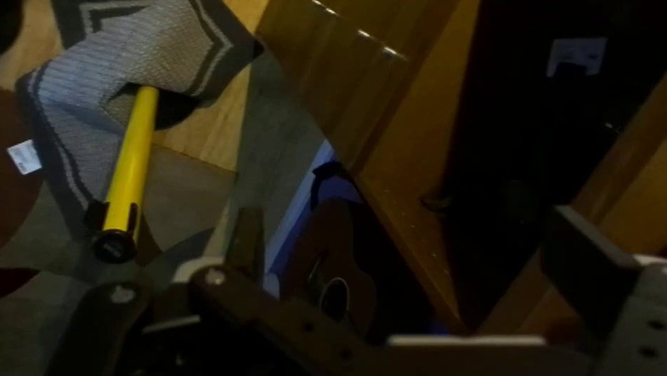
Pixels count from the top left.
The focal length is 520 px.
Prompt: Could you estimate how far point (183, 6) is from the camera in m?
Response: I'd estimate 1.60 metres.

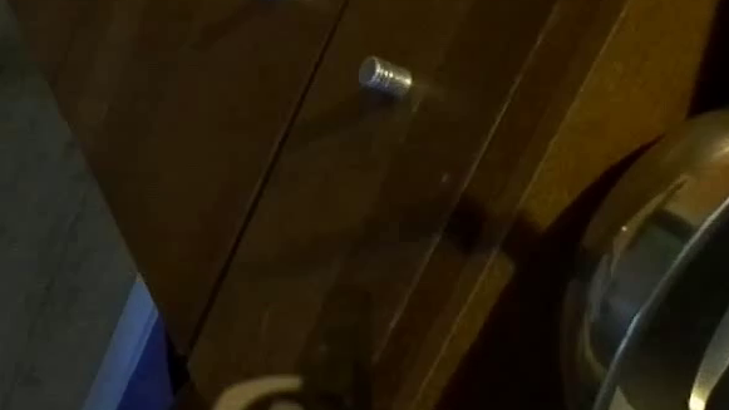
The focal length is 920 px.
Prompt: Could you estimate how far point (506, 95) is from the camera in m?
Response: I'd estimate 0.31 metres.

